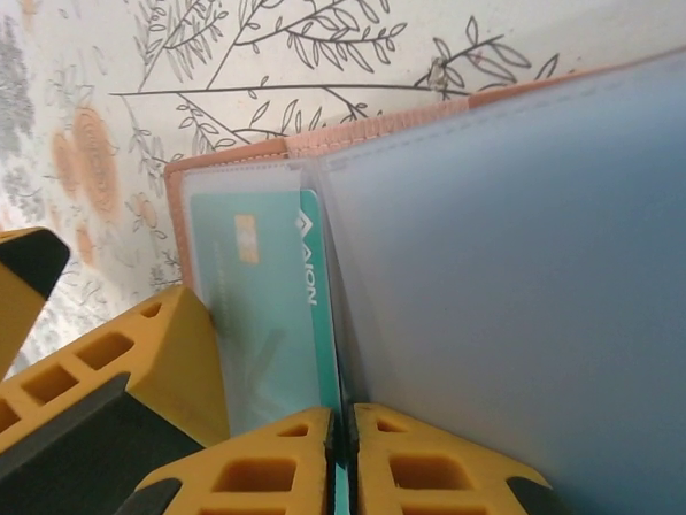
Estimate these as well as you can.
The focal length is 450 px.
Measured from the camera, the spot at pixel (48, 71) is nineteen centimetres away.
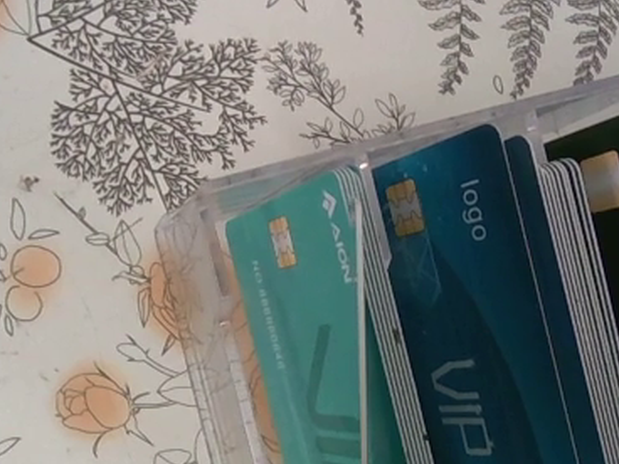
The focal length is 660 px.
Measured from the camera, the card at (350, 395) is thirteen centimetres away.
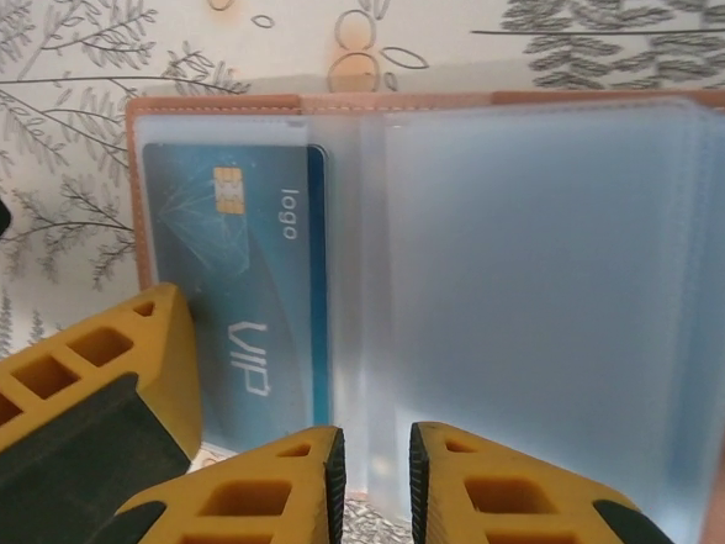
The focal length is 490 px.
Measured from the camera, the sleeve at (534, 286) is ten centimetres away.
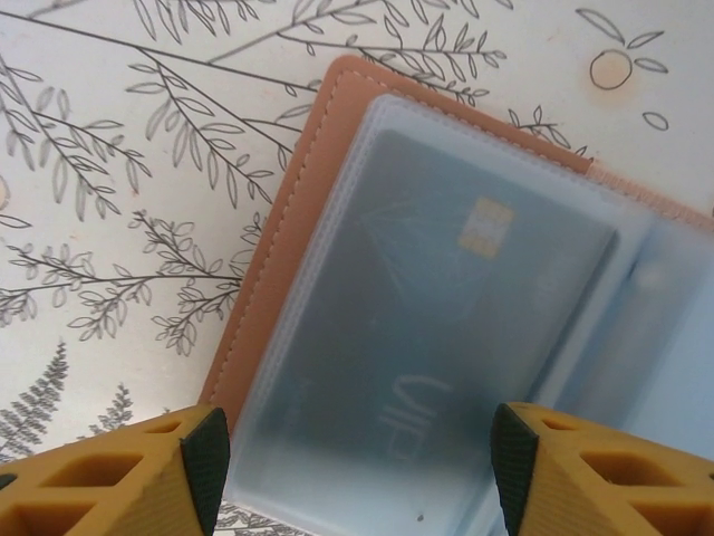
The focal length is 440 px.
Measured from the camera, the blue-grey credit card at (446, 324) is nine centimetres away.
